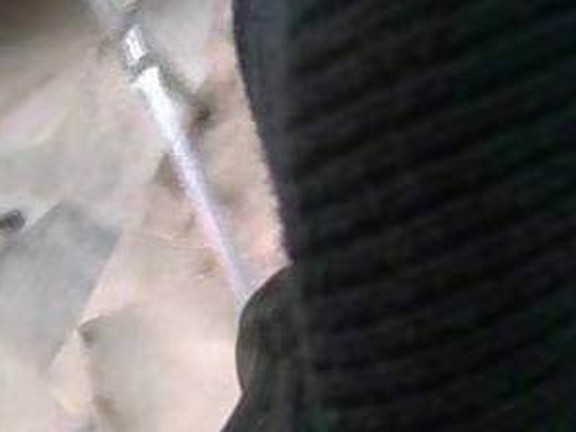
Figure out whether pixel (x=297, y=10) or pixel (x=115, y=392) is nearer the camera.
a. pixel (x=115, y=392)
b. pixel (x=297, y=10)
b.
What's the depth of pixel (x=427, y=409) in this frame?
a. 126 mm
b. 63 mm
b.
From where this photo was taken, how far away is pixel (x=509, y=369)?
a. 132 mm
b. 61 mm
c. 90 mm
b.
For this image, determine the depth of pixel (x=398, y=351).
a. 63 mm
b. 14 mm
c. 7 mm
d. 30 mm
a.
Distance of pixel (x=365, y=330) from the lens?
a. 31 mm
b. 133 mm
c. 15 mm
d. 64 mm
d.
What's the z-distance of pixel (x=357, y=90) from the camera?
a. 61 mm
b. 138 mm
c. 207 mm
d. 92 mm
a.
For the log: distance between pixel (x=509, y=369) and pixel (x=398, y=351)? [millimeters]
9 mm
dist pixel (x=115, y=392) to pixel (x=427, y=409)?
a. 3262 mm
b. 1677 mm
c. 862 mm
c.
